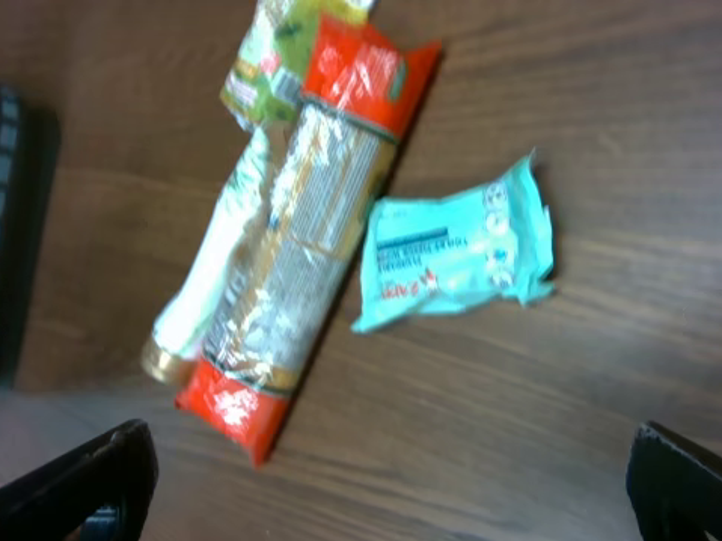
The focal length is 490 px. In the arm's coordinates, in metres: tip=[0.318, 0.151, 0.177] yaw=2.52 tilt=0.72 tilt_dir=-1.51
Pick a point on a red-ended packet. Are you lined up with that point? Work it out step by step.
Red-ended packet: at (368, 80)
Going straight down, the gripper lands at: (562, 368)
Error right in the image ≈ -0.098 m
Error up in the image ≈ 0.166 m
Image right, in the arm's axes = (cos(yaw), sin(yaw)) = (cos(2.52), sin(2.52)) = (-0.813, 0.582)
Image up, in the arm's axes = (-sin(yaw), cos(yaw)) = (-0.582, -0.813)
Move = error right × image right + error up × image up = -0.098 × (-0.813, 0.582) + 0.166 × (-0.582, -0.813) = (-0.017, -0.192) m
Goal = tip + move = (0.318, 0.151) + (-0.017, -0.192) = (0.301, -0.041) m
Distance to move = √((-0.017)² + (-0.192)²) = 0.193 m
Lined up (within 0.02 m)? 0.193 ≥ 0.02, so no
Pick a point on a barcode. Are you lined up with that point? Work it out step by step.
Barcode: at (288, 85)
Going straight down, the gripper lands at: (562, 368)
Error right in the image ≈ -0.170 m
Error up in the image ≈ 0.186 m
Image right, in the arm's axes = (cos(yaw), sin(yaw)) = (cos(2.52), sin(2.52)) = (-0.813, 0.582)
Image up, in the arm's axes = (-sin(yaw), cos(yaw)) = (-0.582, -0.813)
Move = error right × image right + error up × image up = -0.170 × (-0.813, 0.582) + 0.186 × (-0.582, -0.813) = (0.030, -0.250) m
Goal = tip + move = (0.318, 0.151) + (0.030, -0.250) = (0.348, -0.099) m
Distance to move = √(0.030² + (-0.250)²) = 0.252 m
Lined up (within 0.02 m)? 0.252 ≥ 0.02, so no
